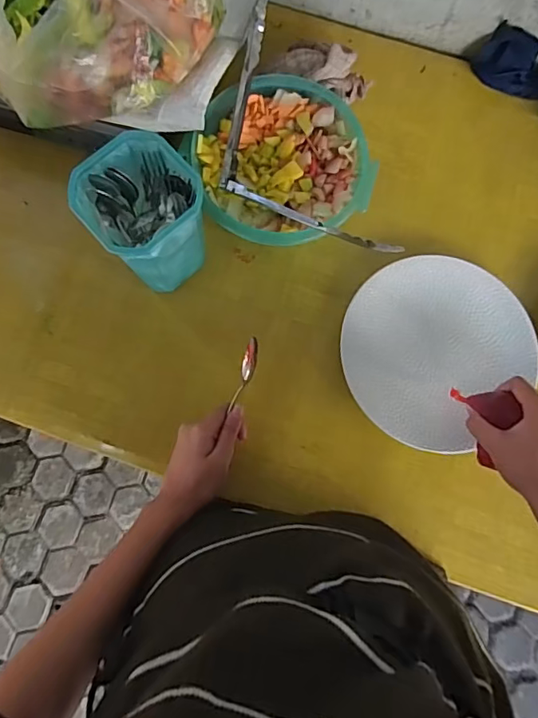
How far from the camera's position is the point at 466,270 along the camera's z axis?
1.848 feet

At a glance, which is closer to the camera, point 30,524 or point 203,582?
point 203,582

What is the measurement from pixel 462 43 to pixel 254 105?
11.49 inches

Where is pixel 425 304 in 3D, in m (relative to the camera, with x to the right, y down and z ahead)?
(0.168, -0.061, 0.559)

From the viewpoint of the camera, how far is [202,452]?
50.1 centimetres

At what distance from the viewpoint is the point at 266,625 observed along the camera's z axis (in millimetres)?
309

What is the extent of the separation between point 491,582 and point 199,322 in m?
0.392

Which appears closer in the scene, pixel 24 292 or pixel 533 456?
pixel 533 456

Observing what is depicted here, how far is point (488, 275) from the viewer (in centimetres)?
56.6

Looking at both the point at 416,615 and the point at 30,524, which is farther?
the point at 30,524

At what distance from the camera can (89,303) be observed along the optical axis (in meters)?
0.569

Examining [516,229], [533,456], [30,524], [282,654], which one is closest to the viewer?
[282,654]

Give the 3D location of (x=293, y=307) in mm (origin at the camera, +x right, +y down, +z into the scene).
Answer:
(27, -59, 575)

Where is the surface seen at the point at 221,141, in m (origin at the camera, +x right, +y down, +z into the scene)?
(-0.054, -0.246, 0.556)

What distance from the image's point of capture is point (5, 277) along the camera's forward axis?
0.570 meters

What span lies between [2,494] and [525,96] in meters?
1.332

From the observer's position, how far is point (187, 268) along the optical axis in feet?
1.792

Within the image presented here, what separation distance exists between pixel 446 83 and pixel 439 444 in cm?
44.5

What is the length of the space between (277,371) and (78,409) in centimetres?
21.4

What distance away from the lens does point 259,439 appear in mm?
557

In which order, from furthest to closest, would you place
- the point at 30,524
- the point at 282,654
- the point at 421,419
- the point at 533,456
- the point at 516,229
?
the point at 30,524 → the point at 516,229 → the point at 421,419 → the point at 533,456 → the point at 282,654

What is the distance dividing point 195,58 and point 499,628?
1351 mm

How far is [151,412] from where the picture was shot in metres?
0.562
